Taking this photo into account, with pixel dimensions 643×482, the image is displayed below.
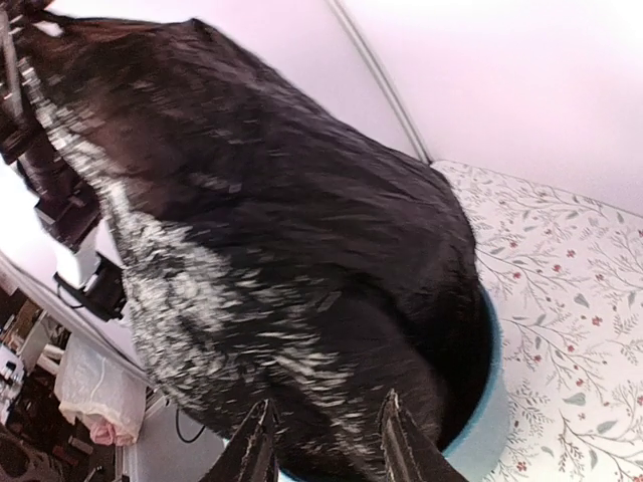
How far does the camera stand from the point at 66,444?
7.454 feet

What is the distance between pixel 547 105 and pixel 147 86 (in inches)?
23.81

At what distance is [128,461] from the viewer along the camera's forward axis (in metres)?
0.725

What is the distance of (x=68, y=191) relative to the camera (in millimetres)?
273

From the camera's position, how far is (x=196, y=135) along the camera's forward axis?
14.4 centimetres

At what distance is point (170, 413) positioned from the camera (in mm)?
786

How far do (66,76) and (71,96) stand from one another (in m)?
0.014

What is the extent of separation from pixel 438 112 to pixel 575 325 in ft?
1.902

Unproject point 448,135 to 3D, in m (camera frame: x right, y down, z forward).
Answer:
(0.320, -0.266, 0.808)

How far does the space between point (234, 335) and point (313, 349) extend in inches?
1.47

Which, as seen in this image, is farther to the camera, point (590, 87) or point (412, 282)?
point (590, 87)

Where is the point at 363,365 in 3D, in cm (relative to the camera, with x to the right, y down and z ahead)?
(1.8, 5.7, 14.8)

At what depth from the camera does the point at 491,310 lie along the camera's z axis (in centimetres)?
23.0

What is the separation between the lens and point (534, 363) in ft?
1.345

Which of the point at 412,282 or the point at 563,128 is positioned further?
the point at 563,128

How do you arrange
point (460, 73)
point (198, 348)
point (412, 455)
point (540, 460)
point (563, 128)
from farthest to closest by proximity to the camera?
point (460, 73)
point (563, 128)
point (540, 460)
point (198, 348)
point (412, 455)

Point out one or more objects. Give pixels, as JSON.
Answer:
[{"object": "bag", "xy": [281, 231]}]

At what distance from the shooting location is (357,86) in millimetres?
820
